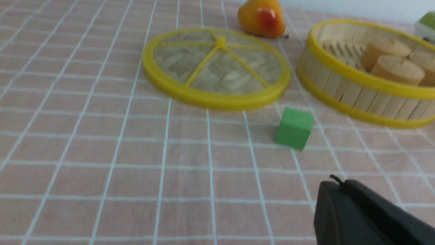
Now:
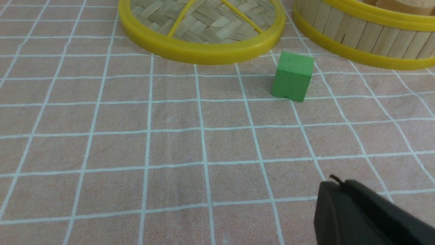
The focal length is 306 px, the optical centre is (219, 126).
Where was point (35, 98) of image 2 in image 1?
[64, 130]
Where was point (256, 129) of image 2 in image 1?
[259, 172]
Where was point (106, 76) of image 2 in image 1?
[128, 115]
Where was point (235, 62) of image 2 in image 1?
[243, 110]
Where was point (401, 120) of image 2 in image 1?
[391, 174]
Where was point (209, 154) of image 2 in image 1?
[216, 191]
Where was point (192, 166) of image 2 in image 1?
[201, 202]
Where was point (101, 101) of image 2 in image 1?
[122, 137]
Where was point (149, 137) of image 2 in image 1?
[163, 173]
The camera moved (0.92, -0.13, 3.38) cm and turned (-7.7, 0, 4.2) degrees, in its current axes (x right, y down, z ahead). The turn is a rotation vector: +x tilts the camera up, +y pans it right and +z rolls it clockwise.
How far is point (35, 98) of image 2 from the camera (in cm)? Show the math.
In image 1: (64, 130)
Lens distortion: small
Corrected for the turn = (64, 130) rotated by (7.7, 0, -4.2) degrees = (62, 100)
Disparity in x = 62 - 35 = 27 px
Pixels from centre = 62 - 219 = -157 px
Depth = (focal length * move right - pixels from centre * move ahead) / disparity = (306 * 0.92 - (-157) * 3.38) / 27 = (281.52 - (-530.66)) / 27 = 812.18 / 27 = 30.1 cm
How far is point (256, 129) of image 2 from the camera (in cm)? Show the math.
In image 1: (259, 172)
Lens distortion: small
Corrected for the turn = (259, 172) rotated by (7.7, 0, -4.2) degrees = (260, 128)
Disparity in x = 260 - 256 = 4 px, too small to triangulate
Depth ~ 29.0 cm
